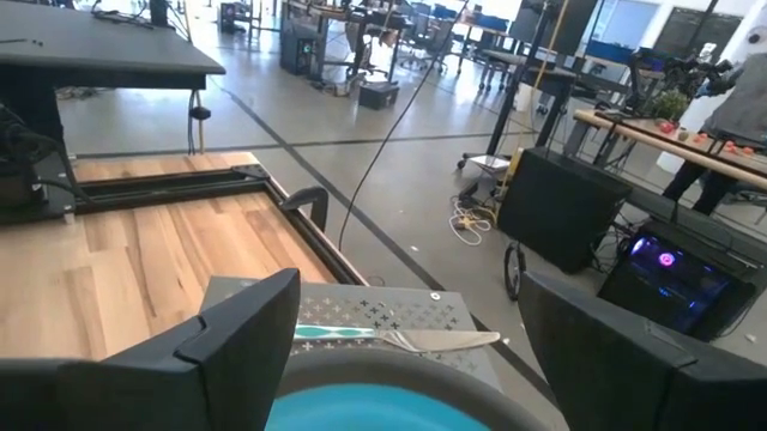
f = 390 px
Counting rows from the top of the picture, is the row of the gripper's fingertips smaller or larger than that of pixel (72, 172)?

larger

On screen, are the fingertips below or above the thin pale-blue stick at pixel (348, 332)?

above

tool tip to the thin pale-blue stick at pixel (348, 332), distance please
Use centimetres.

21.1

